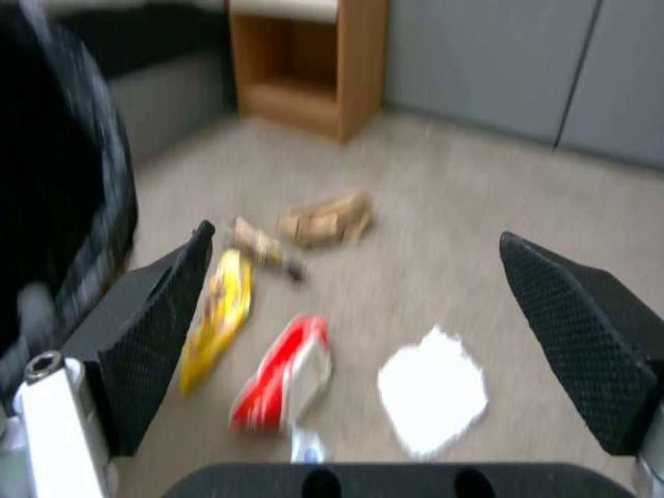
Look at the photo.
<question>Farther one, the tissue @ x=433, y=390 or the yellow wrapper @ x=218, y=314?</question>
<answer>the yellow wrapper</answer>
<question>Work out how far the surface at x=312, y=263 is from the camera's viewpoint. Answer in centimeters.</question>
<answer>61.1 centimetres</answer>
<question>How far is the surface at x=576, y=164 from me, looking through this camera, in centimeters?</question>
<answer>86.7 centimetres</answer>
